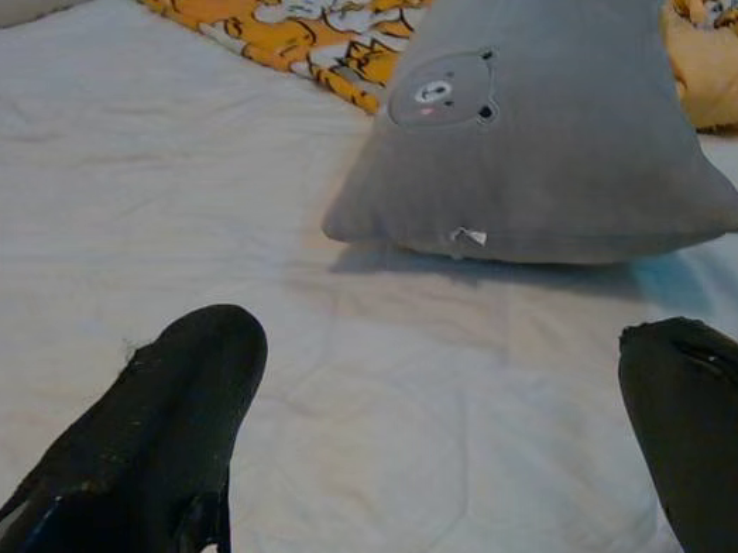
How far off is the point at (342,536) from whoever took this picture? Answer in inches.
11.6 inches.
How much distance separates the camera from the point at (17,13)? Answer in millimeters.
965 millimeters.
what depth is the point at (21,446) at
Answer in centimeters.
34.6 centimeters.
